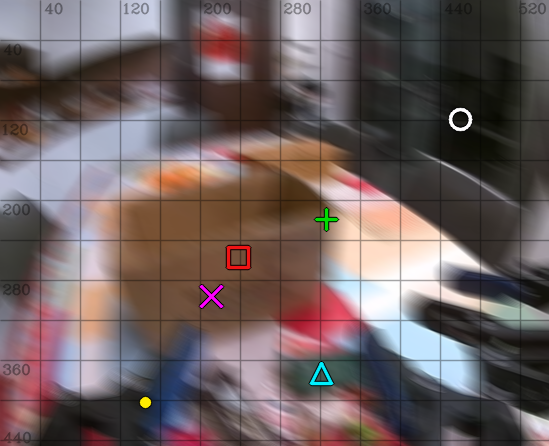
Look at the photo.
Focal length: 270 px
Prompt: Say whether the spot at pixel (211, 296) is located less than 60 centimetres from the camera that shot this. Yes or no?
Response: Yes.

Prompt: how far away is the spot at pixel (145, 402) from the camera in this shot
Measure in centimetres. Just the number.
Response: 5.9

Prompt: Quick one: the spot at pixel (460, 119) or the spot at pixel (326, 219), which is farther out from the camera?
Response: spot at pixel (460, 119)

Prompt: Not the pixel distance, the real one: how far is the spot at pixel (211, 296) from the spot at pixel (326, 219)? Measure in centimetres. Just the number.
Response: 13.8

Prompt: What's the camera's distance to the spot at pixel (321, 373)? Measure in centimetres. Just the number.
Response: 24.4

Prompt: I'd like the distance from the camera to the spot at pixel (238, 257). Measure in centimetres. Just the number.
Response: 24.5

